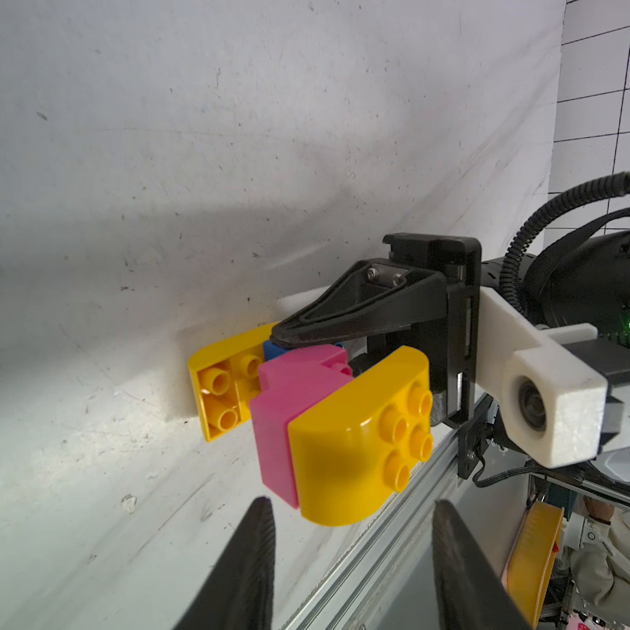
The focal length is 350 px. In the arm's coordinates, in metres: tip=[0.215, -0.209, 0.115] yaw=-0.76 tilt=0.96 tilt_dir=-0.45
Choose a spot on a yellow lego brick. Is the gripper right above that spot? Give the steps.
Yellow lego brick: pixel (360, 438)
Where the gripper would land: (325, 497)
Error right in the image ≈ 0.007 m
Error up in the image ≈ 0.016 m
Image right, in the arm's axes = (cos(yaw), sin(yaw)) = (cos(-0.76), sin(-0.76)) = (0.725, -0.689)
Image up, in the arm's axes = (-sin(yaw), cos(yaw)) = (0.689, 0.725)
Move = error right · image right + error up · image up = 0.007 · (0.725, -0.689) + 0.016 · (0.689, 0.725) = (0.016, 0.007) m
New position = tip + move = (0.215, -0.209) + (0.016, 0.007) = (0.231, -0.202) m
Length of the move = √(0.016² + 0.007²) = 0.017 m
Lined up (within 0.02 m)? 0.017 < 0.02, so yes
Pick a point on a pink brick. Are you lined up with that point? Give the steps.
Pink brick: pixel (308, 373)
Where the gripper would land: (325, 497)
Error right in the image ≈ 0.024 m (as if seen from straight overhead; perspective puts the point's pixel left of the landing spot)
Error up in the image ≈ 0.021 m
Image right, in the arm's axes = (cos(yaw), sin(yaw)) = (cos(-0.76), sin(-0.76)) = (0.725, -0.689)
Image up, in the arm's axes = (-sin(yaw), cos(yaw)) = (0.689, 0.725)
Move = error right · image right + error up · image up = 0.024 · (0.725, -0.689) + 0.021 · (0.689, 0.725) = (0.032, -0.001) m
New position = tip + move = (0.215, -0.209) + (0.032, -0.001) = (0.247, -0.210) m
Length of the move = √(0.032² + (-0.001)²) = 0.032 m
Lined up (within 0.02 m)? 0.032 ≥ 0.02, so no
